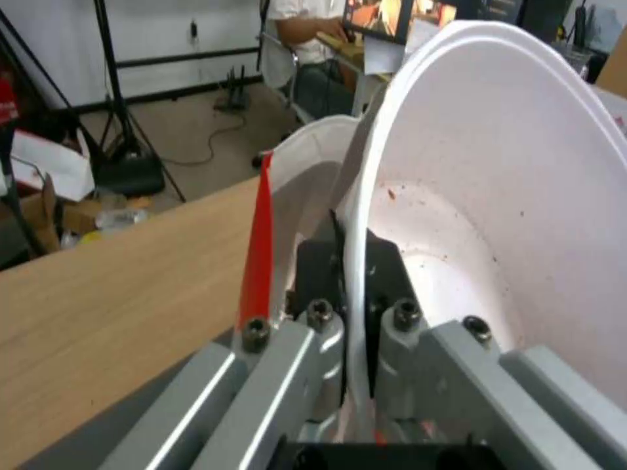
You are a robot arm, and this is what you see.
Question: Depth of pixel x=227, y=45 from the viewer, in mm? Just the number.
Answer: 2828

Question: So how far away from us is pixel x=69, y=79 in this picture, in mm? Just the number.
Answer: 2180

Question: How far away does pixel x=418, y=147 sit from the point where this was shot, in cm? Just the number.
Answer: 20.8

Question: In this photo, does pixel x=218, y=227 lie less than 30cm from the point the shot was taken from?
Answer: no

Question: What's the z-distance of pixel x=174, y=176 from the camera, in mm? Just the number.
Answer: 2094

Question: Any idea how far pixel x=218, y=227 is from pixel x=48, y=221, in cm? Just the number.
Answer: 120.7

